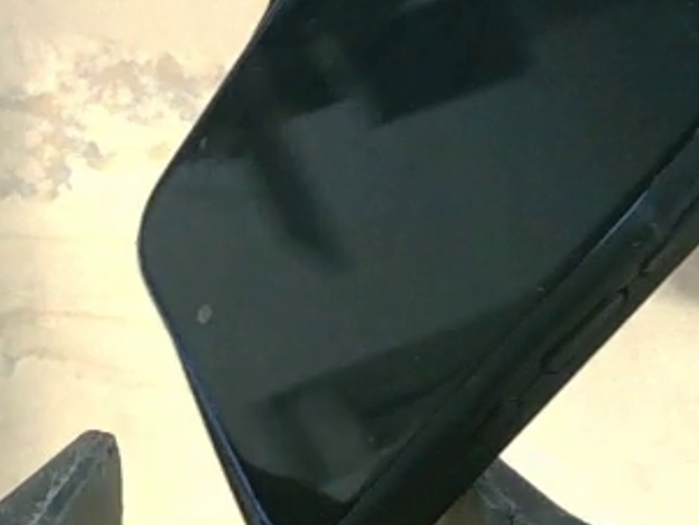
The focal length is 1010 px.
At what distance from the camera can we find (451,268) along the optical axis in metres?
0.11

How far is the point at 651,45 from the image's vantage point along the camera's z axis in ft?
0.33

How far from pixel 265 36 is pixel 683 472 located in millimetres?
297

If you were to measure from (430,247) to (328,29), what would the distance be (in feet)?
0.13

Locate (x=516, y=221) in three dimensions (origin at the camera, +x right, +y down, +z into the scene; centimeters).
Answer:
(1.7, -0.4, 10.8)

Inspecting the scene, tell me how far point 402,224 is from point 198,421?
0.28 meters

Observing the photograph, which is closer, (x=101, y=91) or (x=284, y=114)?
(x=284, y=114)

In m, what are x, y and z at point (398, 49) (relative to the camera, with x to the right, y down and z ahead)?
(0.006, -0.026, 0.127)

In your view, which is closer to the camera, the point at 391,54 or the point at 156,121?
the point at 391,54

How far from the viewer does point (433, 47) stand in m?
0.12

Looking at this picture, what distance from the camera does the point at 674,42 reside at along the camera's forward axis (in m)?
0.10

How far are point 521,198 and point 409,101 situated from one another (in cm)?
2.3

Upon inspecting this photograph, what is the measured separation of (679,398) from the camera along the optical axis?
40.9 centimetres

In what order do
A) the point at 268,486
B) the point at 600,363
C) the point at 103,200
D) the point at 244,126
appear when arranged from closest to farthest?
the point at 268,486, the point at 244,126, the point at 600,363, the point at 103,200

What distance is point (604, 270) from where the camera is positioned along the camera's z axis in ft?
0.33

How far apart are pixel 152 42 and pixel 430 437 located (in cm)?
47.8

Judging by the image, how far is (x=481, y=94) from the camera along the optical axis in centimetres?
11.5

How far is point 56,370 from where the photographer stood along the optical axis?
397mm

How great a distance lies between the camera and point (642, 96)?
10.1cm

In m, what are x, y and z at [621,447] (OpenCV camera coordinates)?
(0.104, 0.071, 0.391)

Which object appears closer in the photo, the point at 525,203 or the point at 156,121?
the point at 525,203

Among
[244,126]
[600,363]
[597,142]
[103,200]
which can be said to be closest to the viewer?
[597,142]
